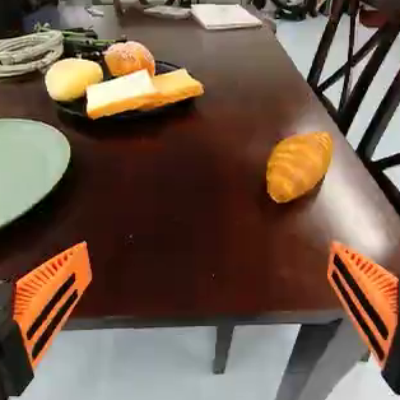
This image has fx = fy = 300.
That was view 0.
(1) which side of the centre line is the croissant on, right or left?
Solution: Right
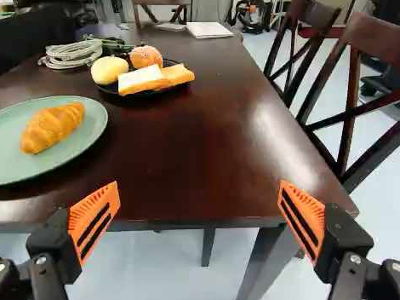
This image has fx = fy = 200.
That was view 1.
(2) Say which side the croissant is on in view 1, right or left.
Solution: Left
